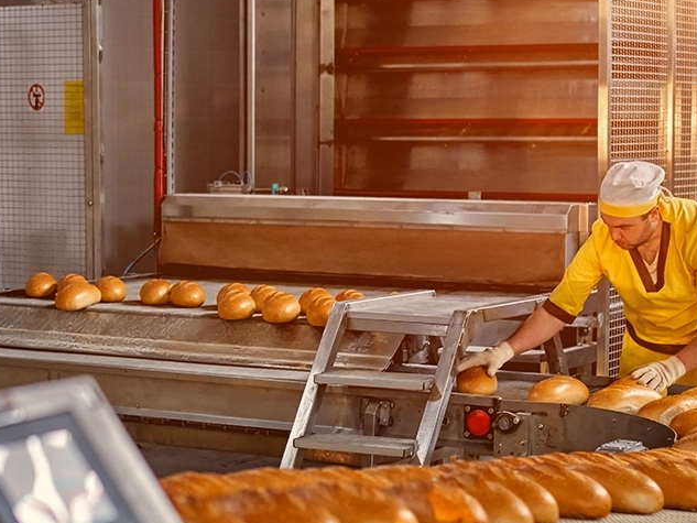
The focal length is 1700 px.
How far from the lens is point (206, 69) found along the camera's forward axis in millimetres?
8841

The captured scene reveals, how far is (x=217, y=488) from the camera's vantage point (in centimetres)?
221

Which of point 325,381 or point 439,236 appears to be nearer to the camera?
point 325,381

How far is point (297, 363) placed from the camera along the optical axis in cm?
446

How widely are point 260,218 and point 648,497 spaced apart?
9.16 feet

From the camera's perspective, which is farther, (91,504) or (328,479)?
(328,479)

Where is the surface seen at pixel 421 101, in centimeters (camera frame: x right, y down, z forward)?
(27, -60, 652)

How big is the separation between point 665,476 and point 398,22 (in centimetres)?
395

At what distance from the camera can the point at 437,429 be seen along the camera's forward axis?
13.5 ft

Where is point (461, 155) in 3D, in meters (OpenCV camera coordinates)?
(0.42, -0.40, 6.56)

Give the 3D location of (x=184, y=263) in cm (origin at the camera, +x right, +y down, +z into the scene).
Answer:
(-53, 1, 554)

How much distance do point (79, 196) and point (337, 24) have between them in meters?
1.86

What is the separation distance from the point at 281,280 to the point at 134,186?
3.39 meters

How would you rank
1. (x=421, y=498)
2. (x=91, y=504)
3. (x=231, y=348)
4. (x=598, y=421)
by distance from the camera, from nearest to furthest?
(x=91, y=504)
(x=421, y=498)
(x=598, y=421)
(x=231, y=348)

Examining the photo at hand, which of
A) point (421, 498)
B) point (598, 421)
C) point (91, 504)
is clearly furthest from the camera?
point (598, 421)

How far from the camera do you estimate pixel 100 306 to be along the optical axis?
4.85 metres

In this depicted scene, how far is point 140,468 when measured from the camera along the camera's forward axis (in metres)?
1.47

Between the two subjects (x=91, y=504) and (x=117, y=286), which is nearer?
(x=91, y=504)

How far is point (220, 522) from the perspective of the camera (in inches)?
80.5

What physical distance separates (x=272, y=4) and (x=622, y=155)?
1.72m

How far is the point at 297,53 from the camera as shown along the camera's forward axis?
6.34 metres

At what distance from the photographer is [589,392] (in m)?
4.27

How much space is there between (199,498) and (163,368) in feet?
7.65
